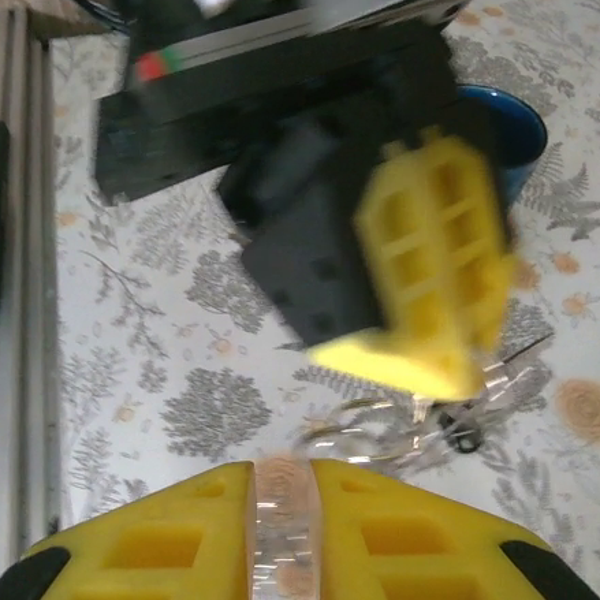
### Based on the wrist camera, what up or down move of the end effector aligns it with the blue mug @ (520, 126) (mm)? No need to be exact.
Move 15 mm up.

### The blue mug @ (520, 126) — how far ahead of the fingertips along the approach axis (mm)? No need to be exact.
305 mm along the approach axis.

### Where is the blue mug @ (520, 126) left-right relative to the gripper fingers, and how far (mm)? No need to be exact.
About 169 mm right.

